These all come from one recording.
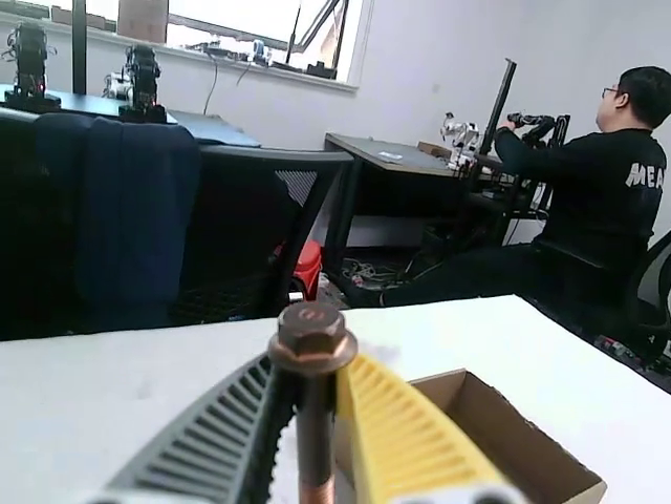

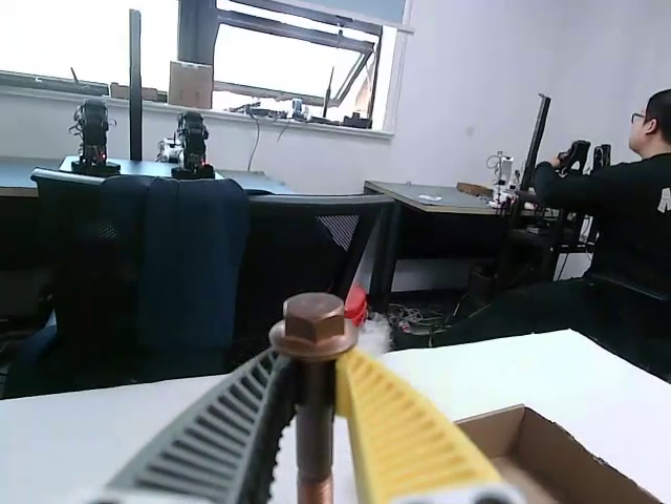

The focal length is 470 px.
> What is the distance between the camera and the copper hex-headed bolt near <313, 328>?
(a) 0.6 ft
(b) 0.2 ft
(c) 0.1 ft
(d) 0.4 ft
(d) 0.4 ft
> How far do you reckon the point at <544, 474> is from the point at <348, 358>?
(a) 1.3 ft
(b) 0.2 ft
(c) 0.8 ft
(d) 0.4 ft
(a) 1.3 ft
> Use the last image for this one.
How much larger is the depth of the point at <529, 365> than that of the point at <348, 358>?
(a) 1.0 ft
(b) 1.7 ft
(b) 1.7 ft
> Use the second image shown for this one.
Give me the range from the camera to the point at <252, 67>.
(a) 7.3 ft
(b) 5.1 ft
(a) 7.3 ft
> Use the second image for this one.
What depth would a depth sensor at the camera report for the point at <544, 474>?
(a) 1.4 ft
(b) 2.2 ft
(a) 1.4 ft
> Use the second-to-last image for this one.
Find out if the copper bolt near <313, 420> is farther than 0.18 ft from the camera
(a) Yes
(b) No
(a) Yes
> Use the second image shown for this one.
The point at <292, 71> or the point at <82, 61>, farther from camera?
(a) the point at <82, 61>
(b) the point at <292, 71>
(b) the point at <292, 71>
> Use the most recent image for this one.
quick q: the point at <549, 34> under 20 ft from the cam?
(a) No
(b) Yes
(b) Yes
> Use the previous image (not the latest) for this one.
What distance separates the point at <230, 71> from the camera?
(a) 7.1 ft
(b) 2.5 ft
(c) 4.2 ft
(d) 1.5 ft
(a) 7.1 ft
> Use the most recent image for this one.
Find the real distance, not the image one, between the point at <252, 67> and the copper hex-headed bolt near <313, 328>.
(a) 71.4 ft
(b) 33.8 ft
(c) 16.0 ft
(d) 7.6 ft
(d) 7.6 ft
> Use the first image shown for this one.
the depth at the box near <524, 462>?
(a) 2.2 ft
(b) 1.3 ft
(b) 1.3 ft
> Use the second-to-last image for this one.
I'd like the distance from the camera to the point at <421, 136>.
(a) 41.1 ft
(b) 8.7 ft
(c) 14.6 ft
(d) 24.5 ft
(b) 8.7 ft
